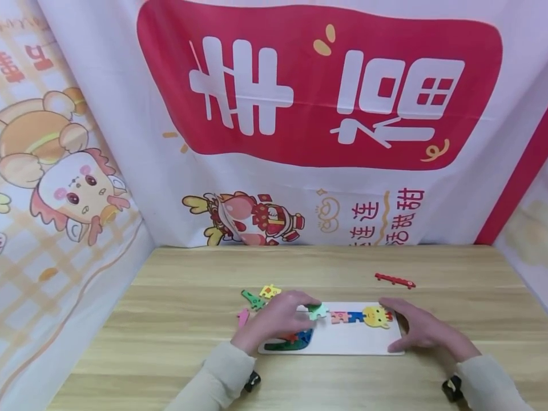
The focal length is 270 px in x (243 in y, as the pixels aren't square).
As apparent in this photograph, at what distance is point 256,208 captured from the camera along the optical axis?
2.565ft

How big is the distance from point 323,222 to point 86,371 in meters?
0.608

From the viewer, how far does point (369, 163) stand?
0.598 meters

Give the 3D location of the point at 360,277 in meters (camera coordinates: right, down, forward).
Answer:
(0.227, 0.211, 0.702)

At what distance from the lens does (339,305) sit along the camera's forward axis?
24.75 inches

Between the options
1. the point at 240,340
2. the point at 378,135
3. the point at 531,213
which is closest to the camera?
the point at 240,340

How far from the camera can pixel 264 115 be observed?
0.563m

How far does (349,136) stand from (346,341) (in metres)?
0.480

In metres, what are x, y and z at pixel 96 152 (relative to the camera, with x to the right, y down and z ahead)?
(-0.383, -0.129, 0.651)

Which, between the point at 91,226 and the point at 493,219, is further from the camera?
the point at 493,219

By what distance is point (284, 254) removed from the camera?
80.7cm

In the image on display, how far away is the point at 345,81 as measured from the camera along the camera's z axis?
1.627 ft

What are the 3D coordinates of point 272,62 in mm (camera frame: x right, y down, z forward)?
(-2, -288, 500)

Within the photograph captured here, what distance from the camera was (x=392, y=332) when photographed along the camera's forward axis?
0.565 metres

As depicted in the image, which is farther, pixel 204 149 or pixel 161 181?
pixel 161 181

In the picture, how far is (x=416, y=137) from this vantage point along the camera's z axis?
1.800ft

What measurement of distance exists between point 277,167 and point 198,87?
0.786ft

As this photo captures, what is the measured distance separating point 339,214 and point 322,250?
151 millimetres

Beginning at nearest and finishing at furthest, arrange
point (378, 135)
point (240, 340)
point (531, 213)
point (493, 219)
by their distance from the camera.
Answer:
point (240, 340), point (378, 135), point (531, 213), point (493, 219)

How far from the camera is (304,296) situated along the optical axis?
0.559 m

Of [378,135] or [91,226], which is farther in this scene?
[91,226]

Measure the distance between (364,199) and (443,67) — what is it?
34.5 centimetres

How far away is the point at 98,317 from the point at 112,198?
30.5cm
